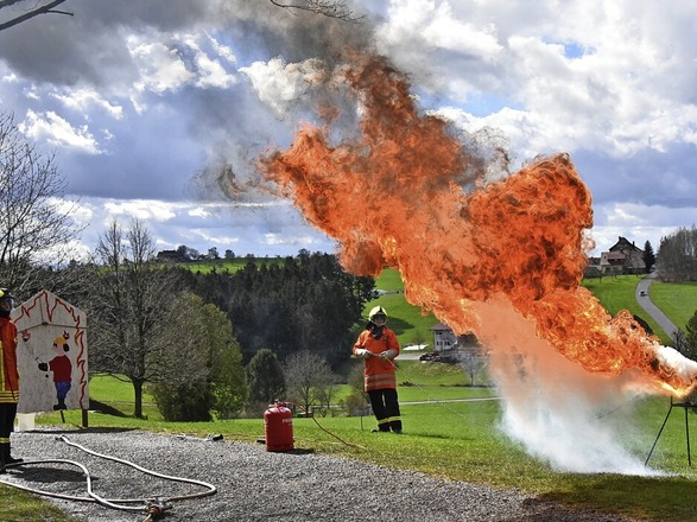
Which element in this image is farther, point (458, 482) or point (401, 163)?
point (401, 163)

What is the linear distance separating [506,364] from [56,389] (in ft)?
35.0

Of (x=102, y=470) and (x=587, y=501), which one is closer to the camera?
(x=587, y=501)

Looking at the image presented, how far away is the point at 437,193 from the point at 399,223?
2.99ft

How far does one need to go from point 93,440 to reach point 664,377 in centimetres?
1050

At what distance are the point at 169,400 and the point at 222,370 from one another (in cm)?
598

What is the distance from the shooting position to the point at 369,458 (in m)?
12.7

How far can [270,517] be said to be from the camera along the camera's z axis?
30.1ft

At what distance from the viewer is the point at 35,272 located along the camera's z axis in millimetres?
30661

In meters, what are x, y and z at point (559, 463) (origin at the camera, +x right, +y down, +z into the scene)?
(3.19, 3.06, 12.21)

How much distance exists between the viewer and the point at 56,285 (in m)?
33.1

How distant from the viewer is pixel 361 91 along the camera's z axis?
555 inches

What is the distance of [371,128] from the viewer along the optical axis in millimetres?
13989

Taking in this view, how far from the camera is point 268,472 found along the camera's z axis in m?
11.7

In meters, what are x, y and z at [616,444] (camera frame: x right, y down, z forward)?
(4.08, 2.79, 12.30)

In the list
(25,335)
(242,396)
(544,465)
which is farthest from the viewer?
(242,396)

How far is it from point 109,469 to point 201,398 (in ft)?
135

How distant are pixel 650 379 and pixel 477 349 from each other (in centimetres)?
351

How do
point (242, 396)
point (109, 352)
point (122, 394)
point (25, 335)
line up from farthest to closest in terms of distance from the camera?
1. point (122, 394)
2. point (242, 396)
3. point (109, 352)
4. point (25, 335)

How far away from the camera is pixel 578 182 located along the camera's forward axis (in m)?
12.5

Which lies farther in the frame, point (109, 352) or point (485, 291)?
point (109, 352)

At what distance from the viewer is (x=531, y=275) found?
12341 millimetres

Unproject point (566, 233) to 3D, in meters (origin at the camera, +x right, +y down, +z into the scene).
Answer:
(3.34, -0.43, 12.36)
